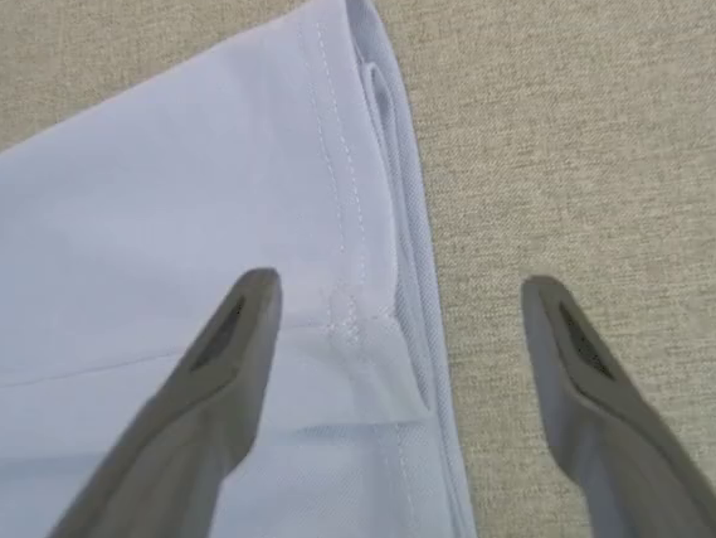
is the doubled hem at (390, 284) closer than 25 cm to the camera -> yep
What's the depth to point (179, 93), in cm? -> approximately 20 cm
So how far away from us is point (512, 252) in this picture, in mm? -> approximately 172 mm
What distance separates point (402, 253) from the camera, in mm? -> approximately 174 mm
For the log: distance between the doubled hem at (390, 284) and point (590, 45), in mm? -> approximately 90 mm
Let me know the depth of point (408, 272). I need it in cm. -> approximately 17 cm
